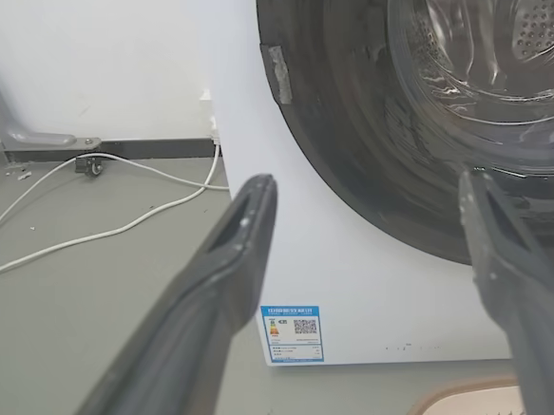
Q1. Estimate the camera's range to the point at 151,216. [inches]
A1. Around 41.1 in.

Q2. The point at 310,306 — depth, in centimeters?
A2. Its depth is about 57.0 cm.

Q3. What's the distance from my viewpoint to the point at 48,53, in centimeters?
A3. I'd say 108.2 cm.

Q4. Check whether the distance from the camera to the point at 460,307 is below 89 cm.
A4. yes

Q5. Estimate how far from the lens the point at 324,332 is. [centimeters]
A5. It's about 60.1 cm away.

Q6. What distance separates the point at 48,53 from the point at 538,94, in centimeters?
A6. They're about 102.4 cm apart.

